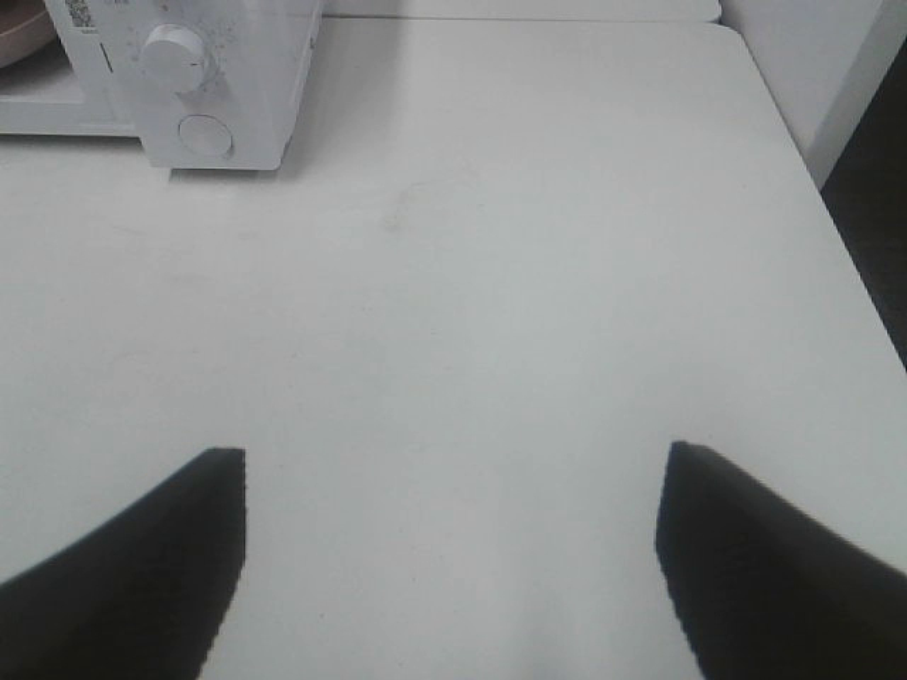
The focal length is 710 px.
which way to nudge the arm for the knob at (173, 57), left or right The answer is left.
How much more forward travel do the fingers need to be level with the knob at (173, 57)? Approx. 35.5 cm.
